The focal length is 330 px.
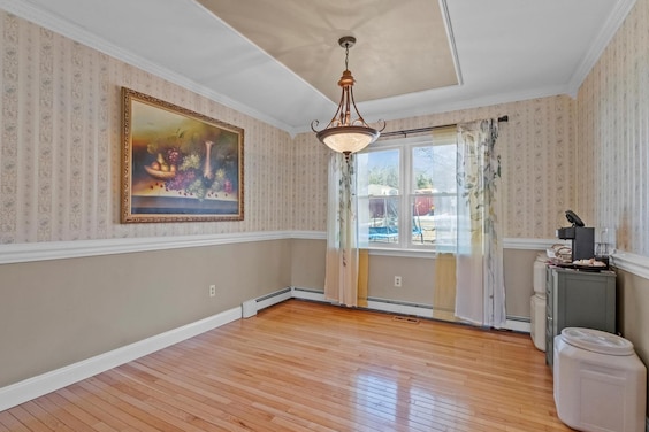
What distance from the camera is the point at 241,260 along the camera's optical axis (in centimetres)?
394

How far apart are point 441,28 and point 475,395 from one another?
258 centimetres

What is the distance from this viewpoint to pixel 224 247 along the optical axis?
3.72m

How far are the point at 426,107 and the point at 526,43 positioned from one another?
1.38 meters

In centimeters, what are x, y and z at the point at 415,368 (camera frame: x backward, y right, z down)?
(-267, 73, 123)

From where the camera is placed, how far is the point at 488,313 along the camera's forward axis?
3.55 m

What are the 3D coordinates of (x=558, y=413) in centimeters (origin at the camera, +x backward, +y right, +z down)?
(-204, 142, 120)

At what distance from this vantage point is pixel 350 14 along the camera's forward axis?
2.27 meters

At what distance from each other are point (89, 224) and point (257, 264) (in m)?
2.03

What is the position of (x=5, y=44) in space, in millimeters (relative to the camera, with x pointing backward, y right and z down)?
(-2078, -2023, -1084)

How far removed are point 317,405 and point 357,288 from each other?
223 cm

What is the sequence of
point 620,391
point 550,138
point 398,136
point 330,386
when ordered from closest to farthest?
point 620,391 → point 330,386 → point 550,138 → point 398,136

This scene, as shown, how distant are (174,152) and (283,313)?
2.26 m

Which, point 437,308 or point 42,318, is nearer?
point 42,318

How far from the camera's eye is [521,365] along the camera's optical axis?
2.74m

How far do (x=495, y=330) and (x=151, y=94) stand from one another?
4.09 m

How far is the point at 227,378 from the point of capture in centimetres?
245

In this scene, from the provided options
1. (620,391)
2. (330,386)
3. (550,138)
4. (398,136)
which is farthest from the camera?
(398,136)

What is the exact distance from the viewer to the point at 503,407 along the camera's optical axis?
7.05 ft

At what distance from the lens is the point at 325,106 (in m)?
4.01

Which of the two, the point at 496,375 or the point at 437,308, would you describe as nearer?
the point at 496,375

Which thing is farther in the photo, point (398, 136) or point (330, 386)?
point (398, 136)

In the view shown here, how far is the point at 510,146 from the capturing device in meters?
3.61
